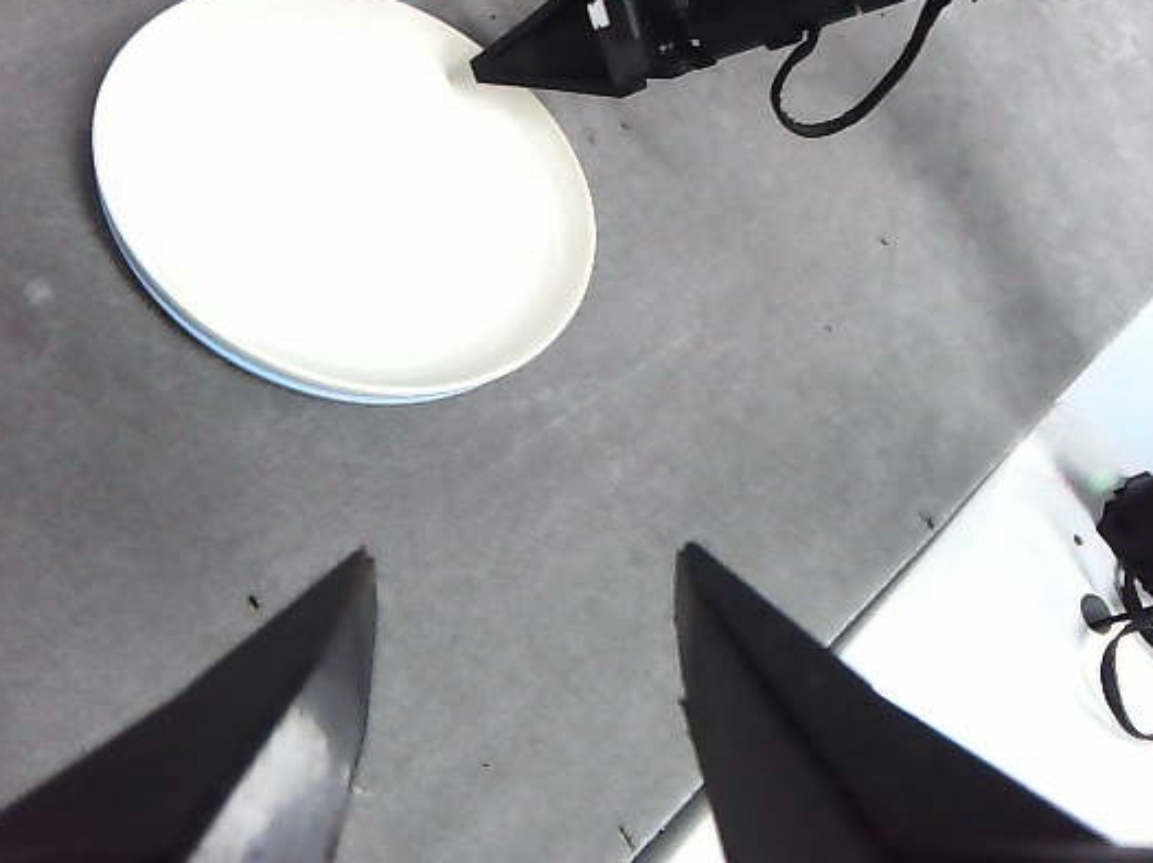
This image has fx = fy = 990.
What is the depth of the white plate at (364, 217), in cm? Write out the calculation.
Actual span ≈ 20.7 cm
Edge pixels: (106, 76), (575, 310)
Span in pixels = sqrt((575 - 106)^2 + (310 - 76)^2) = 524 px
Distance = focal length * actual span / span in pixels = 990 * 20.7 / 524 = 39.1 cm
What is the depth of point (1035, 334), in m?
0.584
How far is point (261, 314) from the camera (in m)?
0.380
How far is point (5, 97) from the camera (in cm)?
38.8
